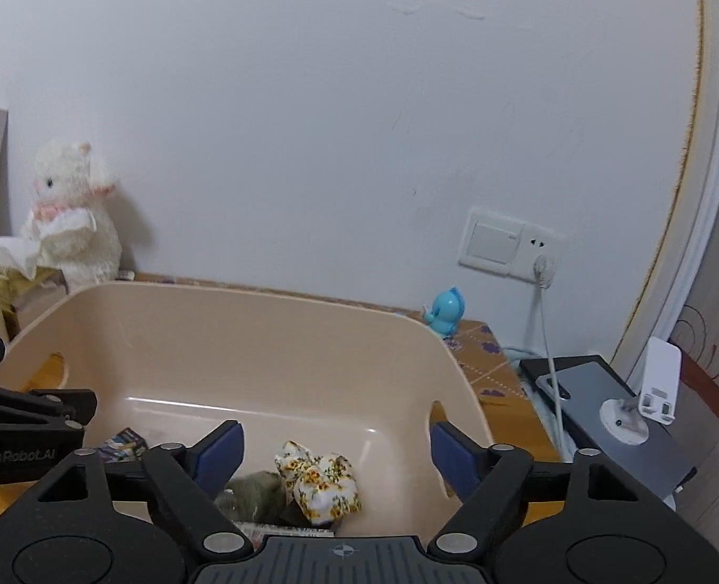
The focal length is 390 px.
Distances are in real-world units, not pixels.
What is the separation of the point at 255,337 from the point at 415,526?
0.19m

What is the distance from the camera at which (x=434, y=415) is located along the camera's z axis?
278 mm

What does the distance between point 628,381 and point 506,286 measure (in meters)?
0.38

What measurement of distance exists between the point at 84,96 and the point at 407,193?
0.51 metres

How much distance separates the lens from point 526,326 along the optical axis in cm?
63.7

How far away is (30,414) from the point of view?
95mm

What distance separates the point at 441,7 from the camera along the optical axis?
1.395 ft

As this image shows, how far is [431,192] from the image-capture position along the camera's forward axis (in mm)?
541

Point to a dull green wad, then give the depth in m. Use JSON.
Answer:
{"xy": [256, 489], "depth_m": 0.224}

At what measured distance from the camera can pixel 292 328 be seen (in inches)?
12.21

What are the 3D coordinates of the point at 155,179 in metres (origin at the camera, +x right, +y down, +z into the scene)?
(-0.294, -0.173, 0.508)

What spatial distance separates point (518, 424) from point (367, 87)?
0.46 m

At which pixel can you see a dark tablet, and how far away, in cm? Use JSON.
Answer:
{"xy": [600, 414], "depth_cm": 49.4}

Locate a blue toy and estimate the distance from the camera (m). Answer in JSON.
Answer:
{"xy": [446, 312], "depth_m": 0.525}

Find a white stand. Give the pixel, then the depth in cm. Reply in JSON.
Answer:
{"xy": [655, 393], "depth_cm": 41.3}

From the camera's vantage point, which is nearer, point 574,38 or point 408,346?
point 408,346

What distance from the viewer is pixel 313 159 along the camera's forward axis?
1.689ft

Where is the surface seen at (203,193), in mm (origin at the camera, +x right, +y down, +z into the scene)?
(-221, -146, 524)

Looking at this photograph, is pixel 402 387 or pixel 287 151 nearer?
pixel 402 387

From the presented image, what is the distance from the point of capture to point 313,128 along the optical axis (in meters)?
0.50
